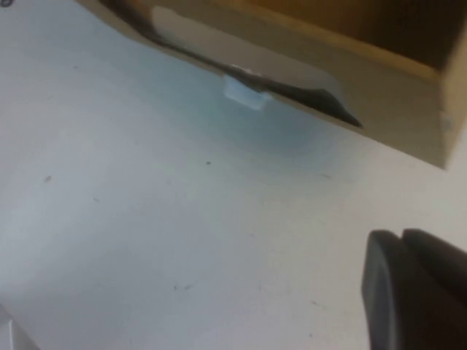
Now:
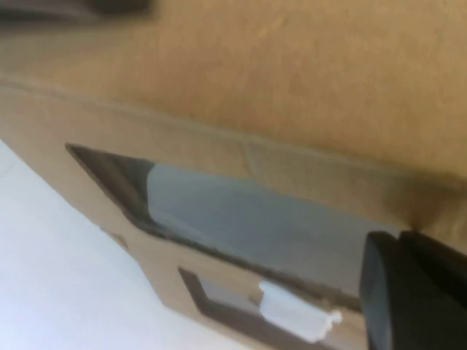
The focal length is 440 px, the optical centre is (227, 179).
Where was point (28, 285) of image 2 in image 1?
out of view
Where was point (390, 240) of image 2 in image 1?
on the gripper
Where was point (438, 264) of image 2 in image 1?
on the gripper
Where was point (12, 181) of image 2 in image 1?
out of view
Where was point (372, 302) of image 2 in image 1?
on the gripper
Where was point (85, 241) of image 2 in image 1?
out of view
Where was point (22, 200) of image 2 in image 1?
out of view
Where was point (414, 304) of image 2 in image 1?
on the gripper
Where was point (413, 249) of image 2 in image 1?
on the gripper
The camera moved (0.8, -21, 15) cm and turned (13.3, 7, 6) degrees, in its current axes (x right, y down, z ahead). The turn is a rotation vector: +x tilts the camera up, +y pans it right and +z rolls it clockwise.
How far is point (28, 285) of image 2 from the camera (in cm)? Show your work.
Match in image 1: out of view, so can't triangulate
Depth by eye ≈ 45.0 cm
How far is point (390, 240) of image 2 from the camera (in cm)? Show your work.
Match in image 1: it moves with the camera, so can't triangulate
Depth by eye ≈ 10.6 cm
